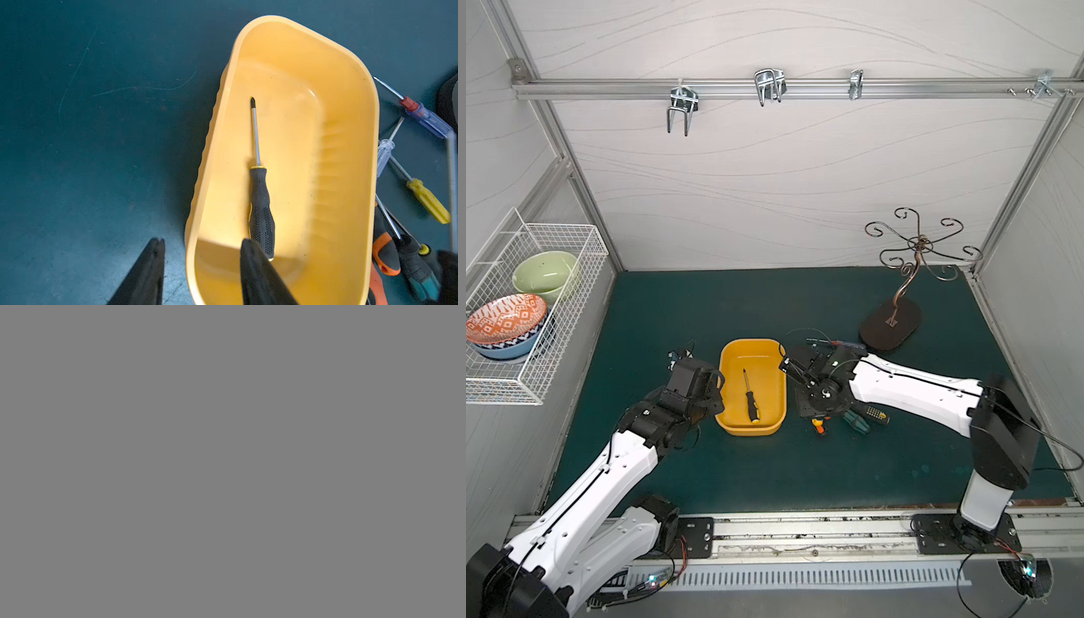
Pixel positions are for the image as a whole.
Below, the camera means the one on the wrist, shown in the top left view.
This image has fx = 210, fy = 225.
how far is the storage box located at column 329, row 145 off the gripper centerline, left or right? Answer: 14.3cm right, roughly.
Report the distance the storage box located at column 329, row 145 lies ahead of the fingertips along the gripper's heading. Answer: 14.6cm forward.
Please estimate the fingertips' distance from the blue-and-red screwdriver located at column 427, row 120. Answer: Around 39.3cm to the blue-and-red screwdriver located at column 427, row 120.
